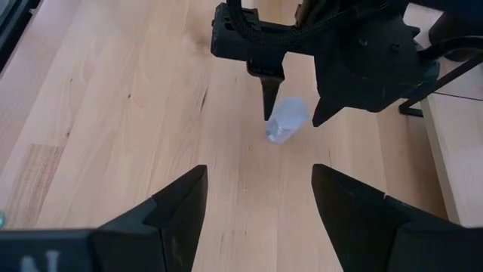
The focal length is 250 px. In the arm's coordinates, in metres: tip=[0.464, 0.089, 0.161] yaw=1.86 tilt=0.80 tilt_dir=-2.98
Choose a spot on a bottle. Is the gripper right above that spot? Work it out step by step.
Bottle: at (289, 116)
Spot straight below the gripper: (230, 217)
Error right in the image ≈ 0.053 m
Error up in the image ≈ 0.093 m
Image right, in the arm's axes = (cos(yaw), sin(yaw)) = (cos(1.86), sin(1.86)) = (-0.285, 0.958)
Image up, in the arm's axes = (-sin(yaw), cos(yaw)) = (-0.958, -0.285)
Move = error right × image right + error up × image up = 0.053 × (-0.285, 0.958) + 0.093 × (-0.958, -0.285) = (-0.104, 0.024) m
Target = tip + move = (0.464, 0.089) + (-0.104, 0.024) = (0.360, 0.113) m
Length of the move = √((-0.104)² + 0.024²) = 0.107 m
Lined up (within 0.02 m)? 0.107 ≥ 0.02, so no
